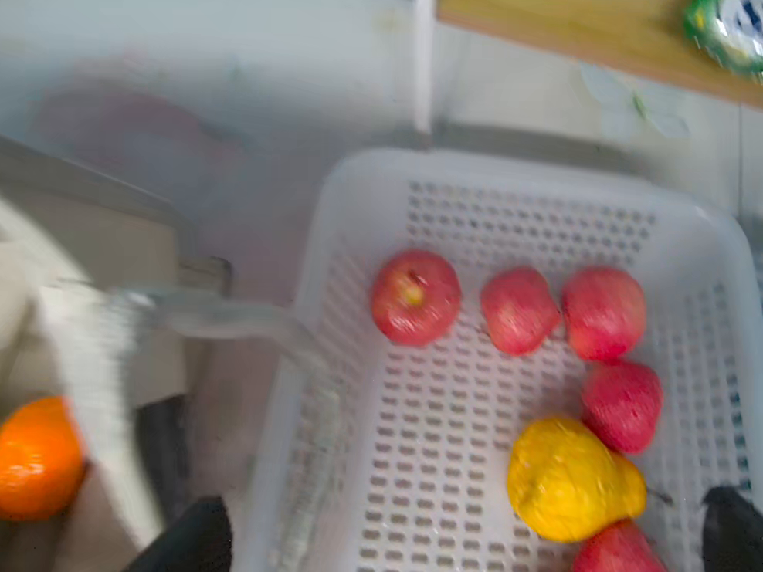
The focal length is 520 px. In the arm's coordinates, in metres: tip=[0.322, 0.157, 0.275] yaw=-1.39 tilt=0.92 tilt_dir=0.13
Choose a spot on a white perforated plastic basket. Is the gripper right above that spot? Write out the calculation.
White perforated plastic basket: at (426, 568)
Spot straight below the gripper: (425, 497)
Gap right in the image ≈ 0.001 m
Gap up in the image ≈ -0.037 m
Image right, in the arm's axes = (cos(yaw), sin(yaw)) = (cos(-1.39), sin(-1.39)) = (0.180, -0.984)
Image up, in the arm's axes = (-sin(yaw), cos(yaw)) = (0.984, 0.180)
Move = gap right * image right + gap up * image up = 0.001 * (0.180, -0.984) + (-0.037) * (0.984, 0.180) = (-0.036, -0.008) m
Goal = tip + move = (0.322, 0.157) + (-0.036, -0.008) = (0.286, 0.149) m
Distance to move = sqrt((-0.036)^2 + (-0.008)^2) = 0.037 m
Lined up (within 0.02 m)? 0.037 >= 0.02, so no
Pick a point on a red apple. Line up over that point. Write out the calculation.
Red apple: at (416, 288)
Spot straight below the gripper: (425, 497)
Gap right in the image ≈ -0.009 m
Gap up in the image ≈ 0.114 m
Image right, in the arm's axes = (cos(yaw), sin(yaw)) = (cos(-1.39), sin(-1.39)) = (0.180, -0.984)
Image up, in the arm's axes = (-sin(yaw), cos(yaw)) = (0.984, 0.180)
Move = gap right * image right + gap up * image up = -0.009 * (0.180, -0.984) + 0.114 * (0.984, 0.180) = (0.111, 0.029) m
Goal = tip + move = (0.322, 0.157) + (0.111, 0.029) = (0.433, 0.186) m
Distance to move = sqrt(0.111^2 + 0.029^2) = 0.115 m
Lined up to begin with (within 0.02 m)? 0.115 >= 0.02, so no
